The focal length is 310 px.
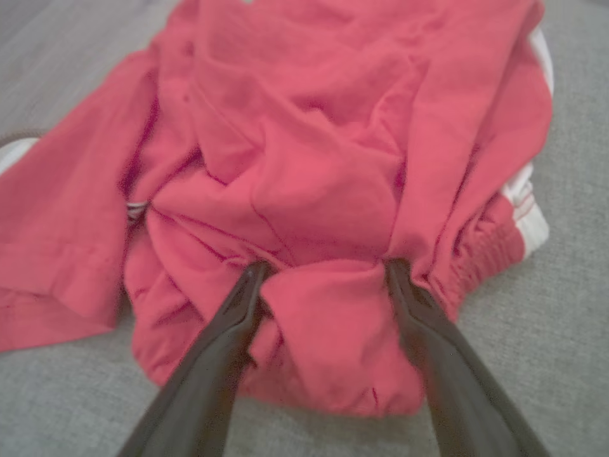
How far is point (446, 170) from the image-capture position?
8.7 centimetres

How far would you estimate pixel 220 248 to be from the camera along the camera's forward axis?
101mm

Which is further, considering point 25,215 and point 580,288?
point 25,215

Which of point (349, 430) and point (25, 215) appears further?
point (25, 215)

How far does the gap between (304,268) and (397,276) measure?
0.03 m

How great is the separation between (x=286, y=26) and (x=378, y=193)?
0.242ft

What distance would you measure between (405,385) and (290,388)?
0.03 m

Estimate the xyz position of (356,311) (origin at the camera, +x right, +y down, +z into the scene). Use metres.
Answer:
(0.014, 0.023, 0.082)

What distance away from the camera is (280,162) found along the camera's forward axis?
0.304 feet

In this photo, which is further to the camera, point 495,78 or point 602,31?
point 602,31

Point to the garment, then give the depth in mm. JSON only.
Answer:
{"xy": [313, 158], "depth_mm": 92}

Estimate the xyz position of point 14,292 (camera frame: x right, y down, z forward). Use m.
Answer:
(-0.108, 0.024, 0.117)

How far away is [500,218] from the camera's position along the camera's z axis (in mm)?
84

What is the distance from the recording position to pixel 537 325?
8.8cm

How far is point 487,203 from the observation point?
0.09 metres

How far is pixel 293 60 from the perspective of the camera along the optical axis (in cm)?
11.0

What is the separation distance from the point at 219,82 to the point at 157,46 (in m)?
0.05

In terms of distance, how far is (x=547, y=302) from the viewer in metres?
0.09
